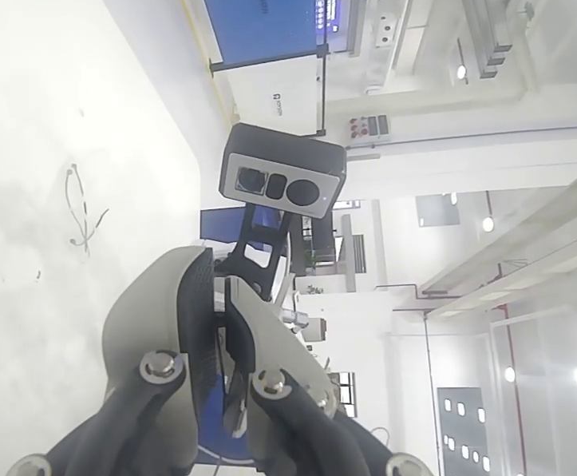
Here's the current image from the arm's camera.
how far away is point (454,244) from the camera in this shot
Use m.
about 7.20 m

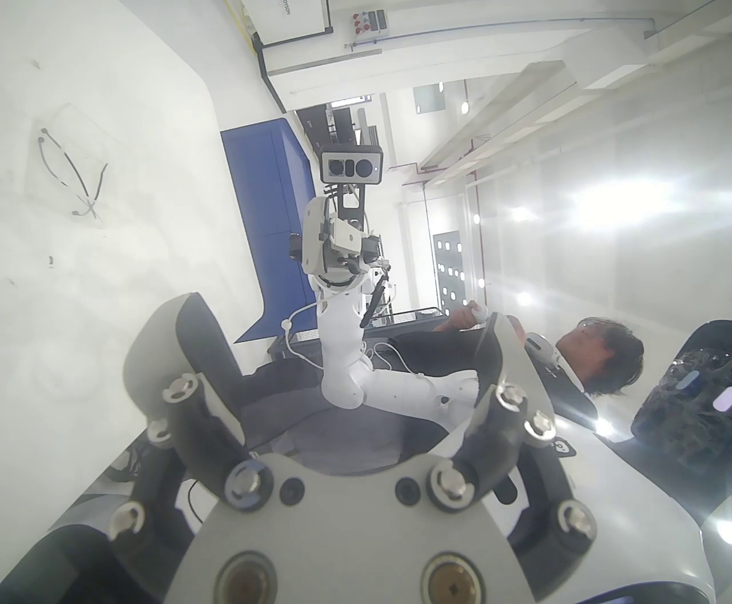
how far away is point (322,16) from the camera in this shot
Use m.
about 3.38 m

